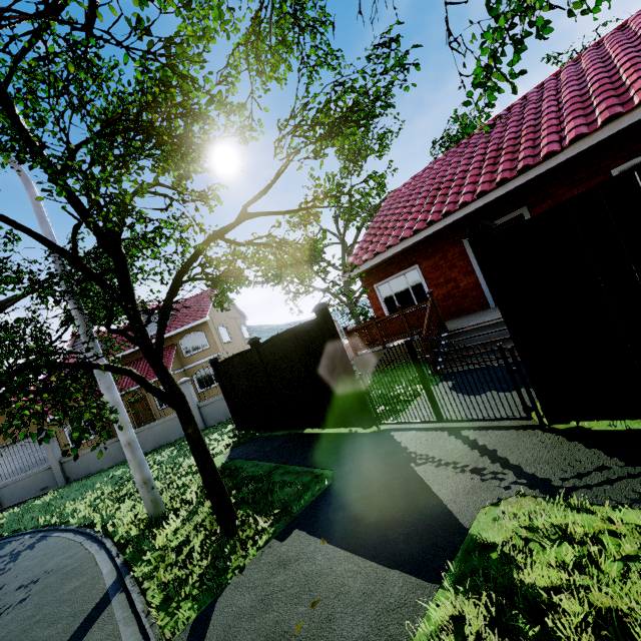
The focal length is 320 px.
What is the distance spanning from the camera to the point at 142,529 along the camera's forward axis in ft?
20.4

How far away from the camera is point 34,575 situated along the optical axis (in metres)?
6.30

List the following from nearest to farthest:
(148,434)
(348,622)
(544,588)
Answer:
(544,588) → (348,622) → (148,434)

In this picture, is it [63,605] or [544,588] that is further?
[63,605]

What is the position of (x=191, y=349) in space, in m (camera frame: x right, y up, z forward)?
(-10.26, -2.28, 25.55)

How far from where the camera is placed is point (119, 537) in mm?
6383

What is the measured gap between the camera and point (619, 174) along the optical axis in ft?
9.64

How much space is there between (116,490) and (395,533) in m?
10.1

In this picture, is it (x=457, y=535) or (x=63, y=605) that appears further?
(x=63, y=605)

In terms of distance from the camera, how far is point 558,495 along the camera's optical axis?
2.90m

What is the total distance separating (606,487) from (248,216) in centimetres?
458

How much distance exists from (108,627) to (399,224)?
37.3 ft

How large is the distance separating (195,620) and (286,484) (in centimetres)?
227

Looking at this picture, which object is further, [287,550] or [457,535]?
[287,550]

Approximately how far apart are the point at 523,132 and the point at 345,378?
334 inches

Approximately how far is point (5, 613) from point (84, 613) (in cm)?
229

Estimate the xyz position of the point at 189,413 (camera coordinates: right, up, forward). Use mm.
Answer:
(-2014, -1427, 4938)

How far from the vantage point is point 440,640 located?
2160mm

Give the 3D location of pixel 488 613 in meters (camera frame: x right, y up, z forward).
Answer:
(1.16, -2.03, 2.22)

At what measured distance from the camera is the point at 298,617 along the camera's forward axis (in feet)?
9.32

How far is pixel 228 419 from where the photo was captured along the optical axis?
14.9 m

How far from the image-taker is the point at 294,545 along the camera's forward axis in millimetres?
3803

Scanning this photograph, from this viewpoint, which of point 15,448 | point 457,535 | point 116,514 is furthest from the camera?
point 15,448
